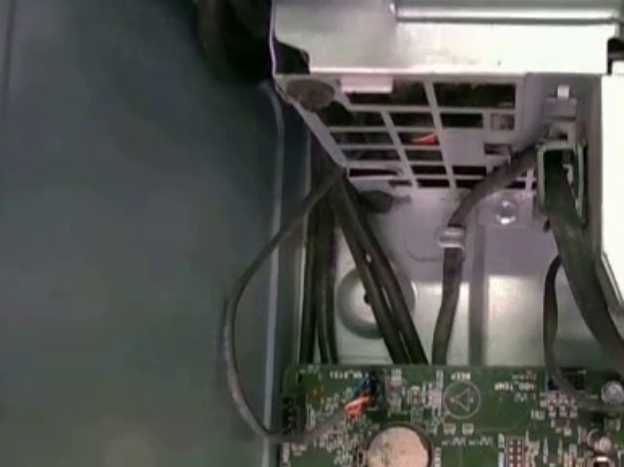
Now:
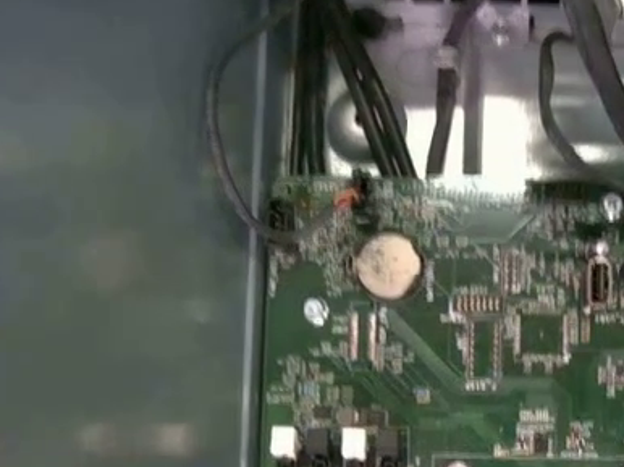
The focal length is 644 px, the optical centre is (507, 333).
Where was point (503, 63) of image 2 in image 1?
[508, 242]
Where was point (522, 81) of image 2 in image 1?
[527, 260]
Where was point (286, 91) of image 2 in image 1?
[297, 265]
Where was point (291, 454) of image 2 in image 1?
out of view
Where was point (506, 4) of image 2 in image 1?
[511, 190]
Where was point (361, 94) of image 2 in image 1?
[369, 276]
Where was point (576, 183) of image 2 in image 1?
[579, 370]
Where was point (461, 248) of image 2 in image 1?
[467, 435]
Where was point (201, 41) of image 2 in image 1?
[218, 277]
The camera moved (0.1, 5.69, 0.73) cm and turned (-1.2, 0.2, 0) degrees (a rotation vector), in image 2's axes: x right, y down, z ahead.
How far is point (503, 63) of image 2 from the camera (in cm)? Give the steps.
Same point in image 1: (508, 242)
Lens distortion: small
Without the rotation = (508, 242) rotated by (1.2, -0.2, 0) degrees = (506, 228)
Parallax in y = 228 - 63 = 165 px
Pixels from centre = 228 - 333 = -105 px
Depth = (focal length * move down - pixels from centre * move ahead) / parallax = (644 * 5.69 - (-105) * 0.73) / 165 = (3664.36 - (-76.65)) / 165 = 3741.01 / 165 = 22.7 cm
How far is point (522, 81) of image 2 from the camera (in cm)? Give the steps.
Same point in image 1: (527, 260)
Lens distortion: small
Without the rotation = (527, 260) rotated by (1.2, -0.2, 0) degrees = (525, 246)
Parallax in y = 246 - 81 = 165 px
Pixels from centre = 246 - 333 = -87 px
Depth = (focal length * move down - pixels from centre * move ahead) / parallax = (644 * 5.69 - (-87) * 0.73) / 165 = (3664.36 - (-63.51)) / 165 = 3727.87 / 165 = 22.6 cm
